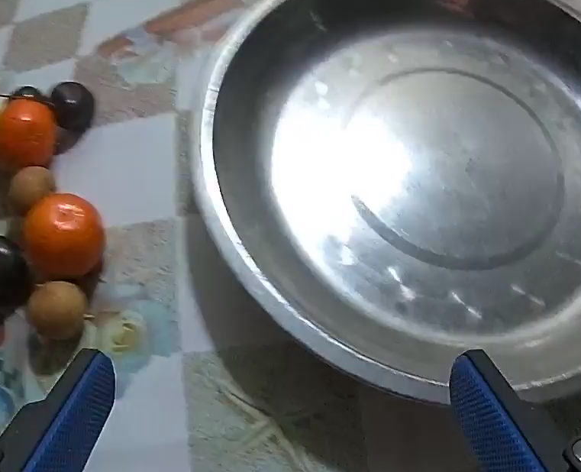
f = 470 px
1. Tell me the distance from the camera to the spot at (104, 471).
A: 15.9 cm B: 25.9 cm
A
2. Are the camera and the spot at (198, 129) less than 8.2 cm apart?
A: Yes B: No
B
3. Checking: how far is the spot at (159, 437) from my camera right now?
A: 9.0 cm B: 16.5 cm
B
